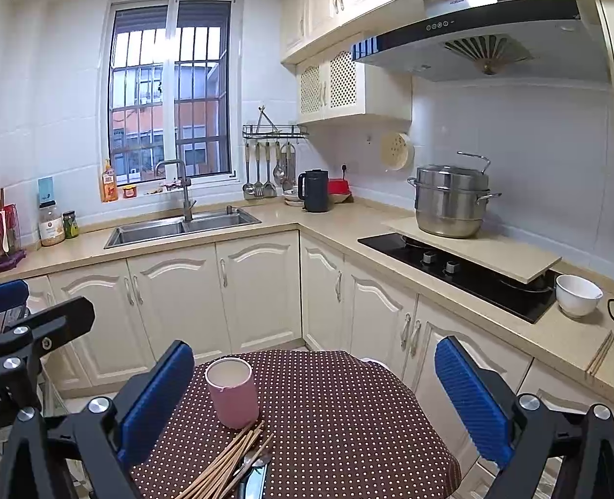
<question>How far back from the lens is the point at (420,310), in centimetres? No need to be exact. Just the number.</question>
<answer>85</answer>
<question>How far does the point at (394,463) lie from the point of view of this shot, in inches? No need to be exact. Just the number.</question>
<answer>17</answer>
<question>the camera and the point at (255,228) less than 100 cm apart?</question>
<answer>No</answer>
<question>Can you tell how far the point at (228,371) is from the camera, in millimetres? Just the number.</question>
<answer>531</answer>
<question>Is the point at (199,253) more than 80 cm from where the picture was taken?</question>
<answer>Yes</answer>
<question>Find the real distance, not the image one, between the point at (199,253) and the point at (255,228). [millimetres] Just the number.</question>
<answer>296</answer>
